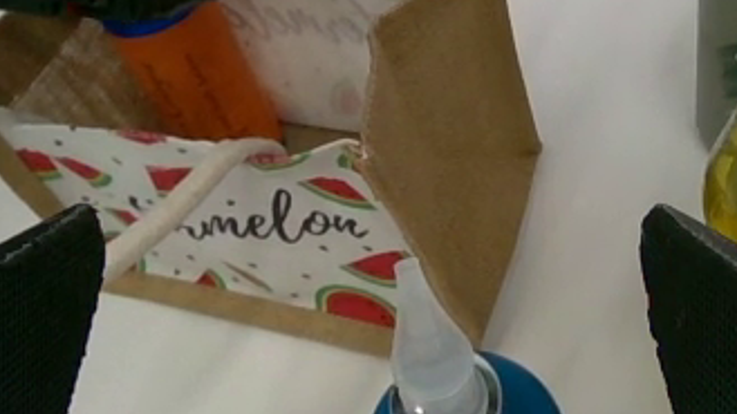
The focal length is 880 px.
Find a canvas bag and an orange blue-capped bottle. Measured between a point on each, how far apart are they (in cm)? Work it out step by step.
Canvas bag: at (449, 92), depth: about 38.3 cm
Orange blue-capped bottle: at (202, 72), depth: about 43.3 cm
Offset in the image plane: about 11.8 cm
Depth offset = 43.3 - 38.3 = 5.0 cm
Straight-line distance = sqrt(offset in the image plane^2 + depth offset^2) = sqrt(11.8^2 + 5.0^2) = 12.8 cm
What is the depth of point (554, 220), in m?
0.443
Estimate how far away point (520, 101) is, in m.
0.437
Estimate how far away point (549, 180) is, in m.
0.460
